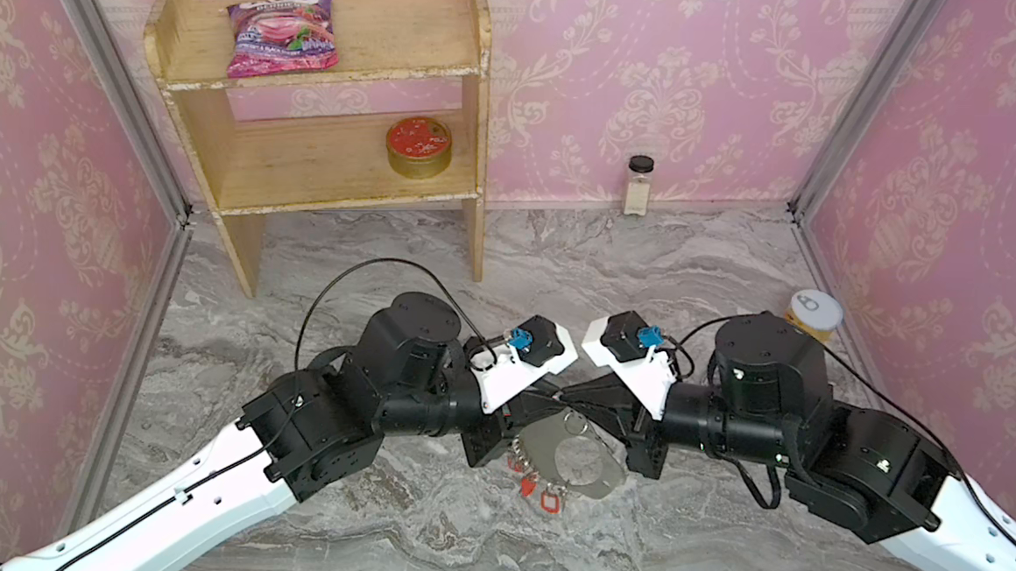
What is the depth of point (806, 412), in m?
0.463
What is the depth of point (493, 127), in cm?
113.9
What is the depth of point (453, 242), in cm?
117.9
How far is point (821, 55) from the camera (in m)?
1.029
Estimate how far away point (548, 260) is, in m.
1.152
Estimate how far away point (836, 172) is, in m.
1.183
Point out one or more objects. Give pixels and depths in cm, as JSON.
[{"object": "red gold round tin", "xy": [418, 149], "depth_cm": 96.5}, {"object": "wooden two-tier shelf", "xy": [250, 170], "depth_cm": 99.0}, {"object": "spice jar black lid", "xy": [639, 166], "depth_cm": 117.3}]
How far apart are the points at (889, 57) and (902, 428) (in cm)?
76.8
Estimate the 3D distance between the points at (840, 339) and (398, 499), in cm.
74.5
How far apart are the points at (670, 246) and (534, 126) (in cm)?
32.9
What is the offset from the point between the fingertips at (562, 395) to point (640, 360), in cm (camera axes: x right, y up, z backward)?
4.4, 5.0, 11.1
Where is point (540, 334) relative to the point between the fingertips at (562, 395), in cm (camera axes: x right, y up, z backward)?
-3.6, 7.0, 11.5
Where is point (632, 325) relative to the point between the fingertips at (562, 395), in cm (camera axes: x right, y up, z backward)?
3.8, 7.8, 11.0
